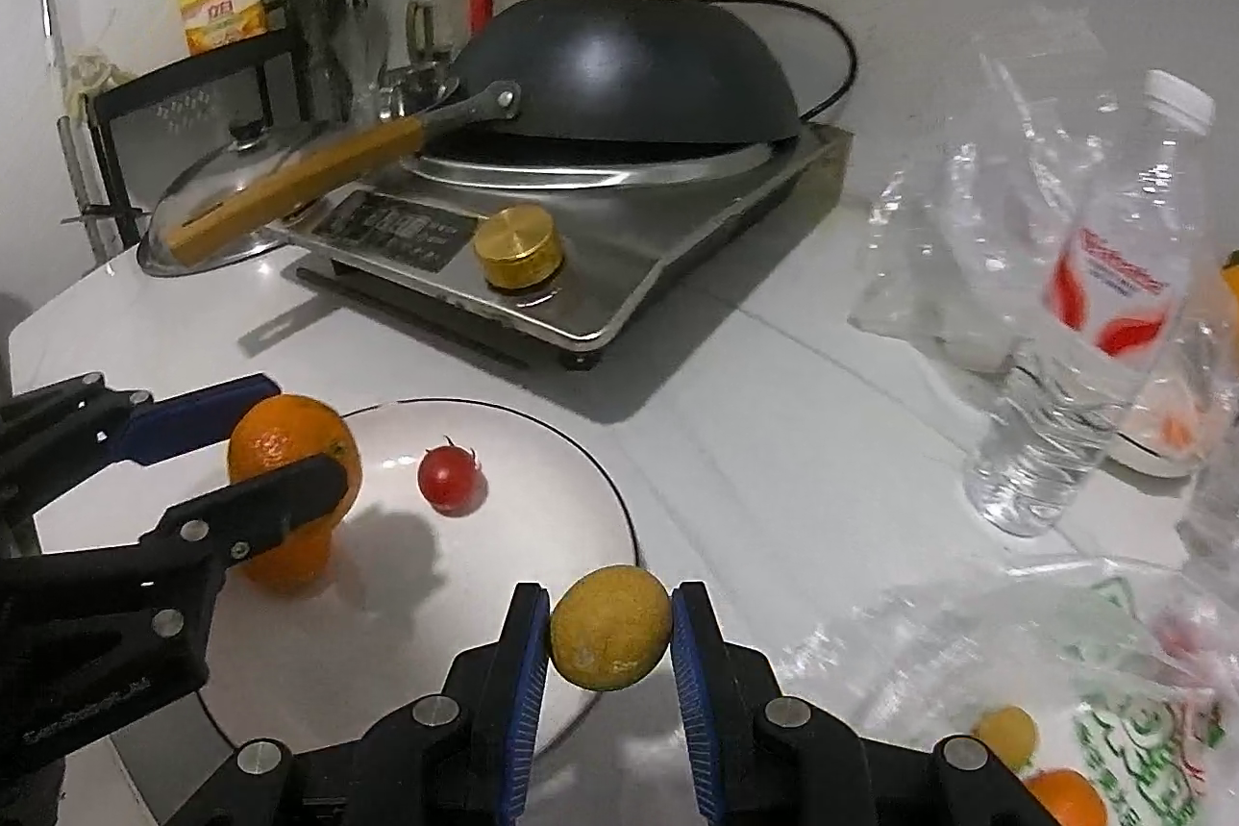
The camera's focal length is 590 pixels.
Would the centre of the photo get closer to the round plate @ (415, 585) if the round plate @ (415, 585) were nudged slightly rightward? yes
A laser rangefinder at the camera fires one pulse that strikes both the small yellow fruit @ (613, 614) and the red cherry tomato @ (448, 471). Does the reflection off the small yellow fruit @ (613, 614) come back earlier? yes
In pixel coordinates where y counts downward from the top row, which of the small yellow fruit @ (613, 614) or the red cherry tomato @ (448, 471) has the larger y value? the small yellow fruit
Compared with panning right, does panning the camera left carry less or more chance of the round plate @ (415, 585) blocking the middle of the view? more
